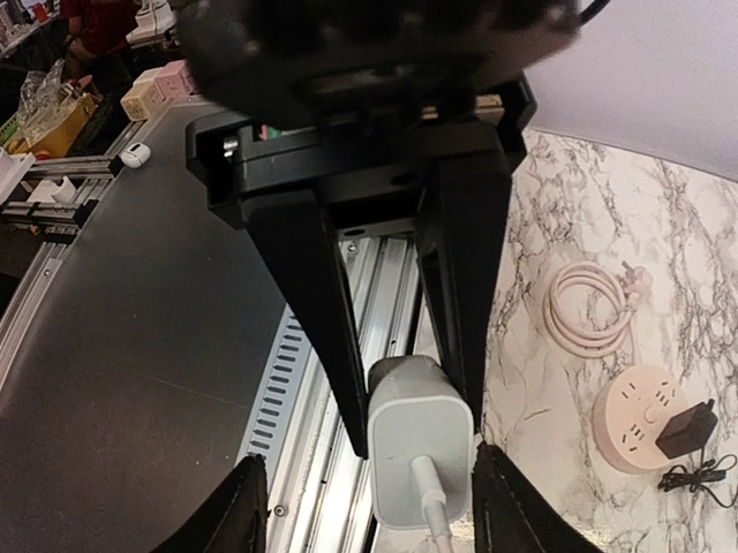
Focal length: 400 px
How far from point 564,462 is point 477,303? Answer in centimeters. about 29.3 centimeters
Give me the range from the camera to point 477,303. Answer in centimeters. about 10.0 centimeters
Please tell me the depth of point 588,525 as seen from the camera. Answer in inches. about 10.2 inches
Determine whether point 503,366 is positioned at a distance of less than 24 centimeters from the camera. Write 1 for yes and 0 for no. 0
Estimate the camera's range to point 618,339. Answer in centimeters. about 34.4 centimeters
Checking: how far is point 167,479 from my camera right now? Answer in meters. about 0.313 meters
